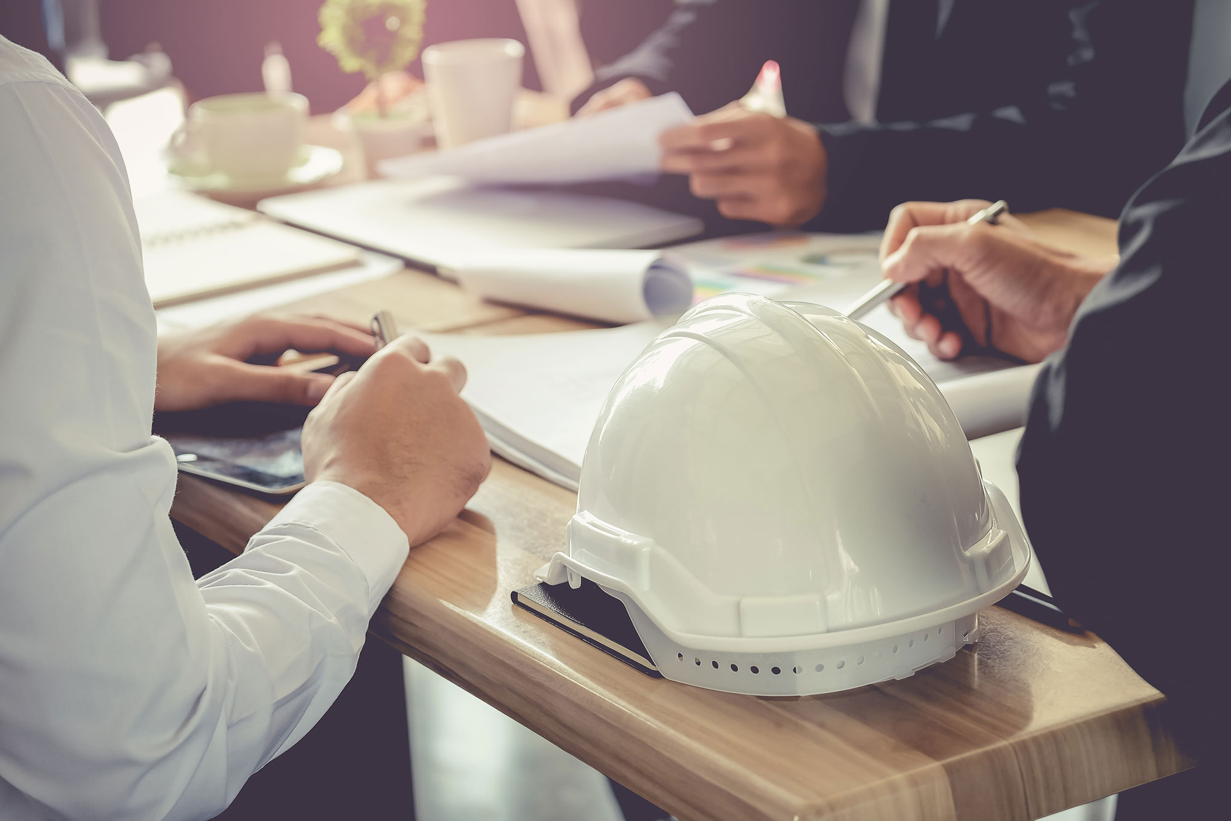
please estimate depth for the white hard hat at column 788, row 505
70.4 cm or so.
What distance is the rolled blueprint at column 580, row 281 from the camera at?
About 118.1 cm from the camera.
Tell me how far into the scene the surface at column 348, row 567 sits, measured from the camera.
Somewhere near 82.8 cm.
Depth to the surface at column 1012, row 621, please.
I'd say 77.7 cm.
